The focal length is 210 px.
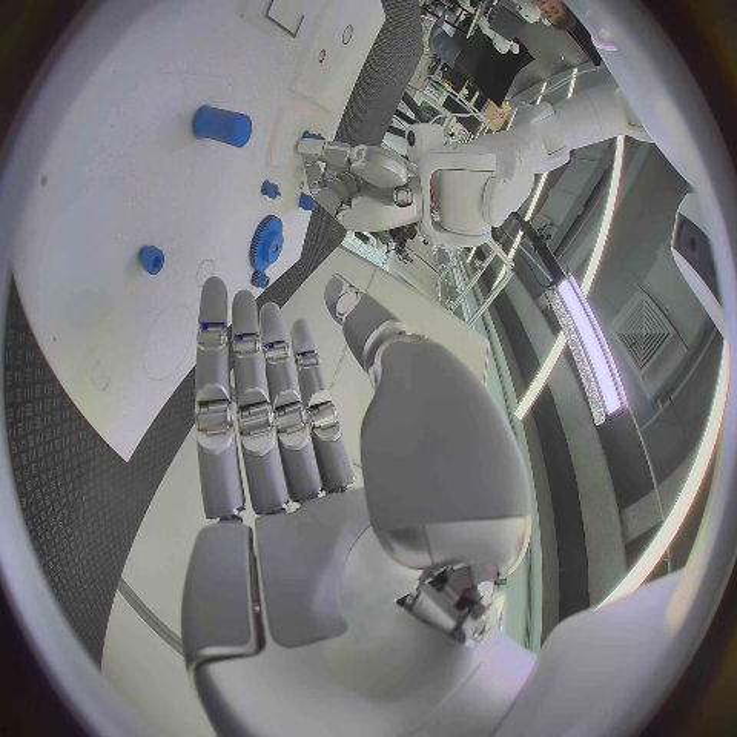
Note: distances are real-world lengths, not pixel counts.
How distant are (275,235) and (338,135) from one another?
19.9 cm

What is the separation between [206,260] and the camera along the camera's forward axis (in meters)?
0.153

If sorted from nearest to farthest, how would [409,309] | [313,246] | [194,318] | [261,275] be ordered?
[194,318] < [261,275] < [313,246] < [409,309]

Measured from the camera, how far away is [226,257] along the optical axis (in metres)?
0.181

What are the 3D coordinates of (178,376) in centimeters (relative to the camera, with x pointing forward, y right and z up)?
(17.9, -20.4, -0.9)

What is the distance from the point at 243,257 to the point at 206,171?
115 mm

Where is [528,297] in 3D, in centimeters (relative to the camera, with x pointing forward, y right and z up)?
(206.7, 215.7, 72.4)

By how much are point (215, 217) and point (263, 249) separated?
0.091 metres

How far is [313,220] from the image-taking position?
388 mm

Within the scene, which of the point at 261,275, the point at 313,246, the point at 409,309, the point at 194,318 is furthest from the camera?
the point at 409,309

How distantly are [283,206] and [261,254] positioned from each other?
6.7 cm

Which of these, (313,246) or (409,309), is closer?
(313,246)

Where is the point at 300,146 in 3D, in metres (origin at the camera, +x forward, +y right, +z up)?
(0.182, -0.071, 0.207)

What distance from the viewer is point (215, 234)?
0.488 feet

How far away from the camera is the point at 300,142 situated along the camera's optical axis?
181 mm

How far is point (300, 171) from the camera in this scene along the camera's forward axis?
0.227m

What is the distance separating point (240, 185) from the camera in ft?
0.477

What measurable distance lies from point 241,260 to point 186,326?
0.299 feet

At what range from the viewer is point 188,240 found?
4.71 inches

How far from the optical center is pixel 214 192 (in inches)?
4.76

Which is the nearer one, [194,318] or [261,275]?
[194,318]

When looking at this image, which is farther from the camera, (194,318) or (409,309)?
(409,309)

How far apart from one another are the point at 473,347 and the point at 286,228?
1259 millimetres
